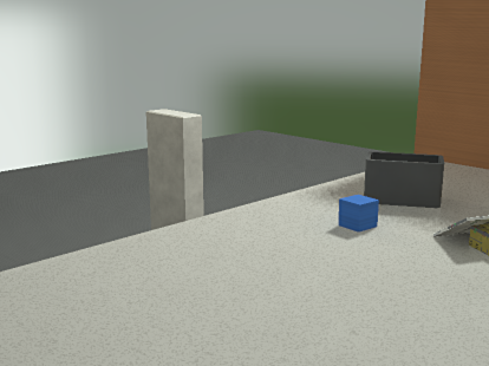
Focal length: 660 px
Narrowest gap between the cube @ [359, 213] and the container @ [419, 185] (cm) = 9.9
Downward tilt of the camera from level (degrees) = 14
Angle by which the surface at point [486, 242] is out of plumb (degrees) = 0
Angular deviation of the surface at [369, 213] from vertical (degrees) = 0
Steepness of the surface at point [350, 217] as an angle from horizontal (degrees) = 90
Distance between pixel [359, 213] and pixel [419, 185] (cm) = 17.7
